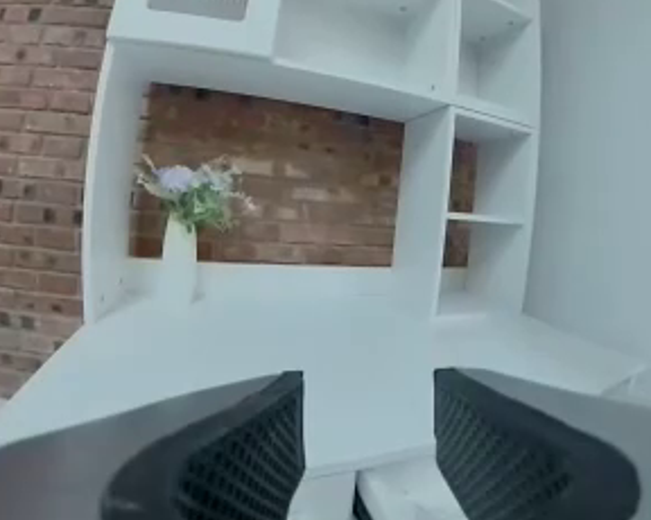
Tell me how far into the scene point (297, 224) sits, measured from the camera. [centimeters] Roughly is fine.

about 97 cm

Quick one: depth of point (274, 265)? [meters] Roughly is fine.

about 0.90 m

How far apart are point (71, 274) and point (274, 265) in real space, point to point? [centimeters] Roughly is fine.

about 56 cm

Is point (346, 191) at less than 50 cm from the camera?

nope

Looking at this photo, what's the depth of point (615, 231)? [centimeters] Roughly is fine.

about 84 cm

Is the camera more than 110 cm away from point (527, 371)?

nope

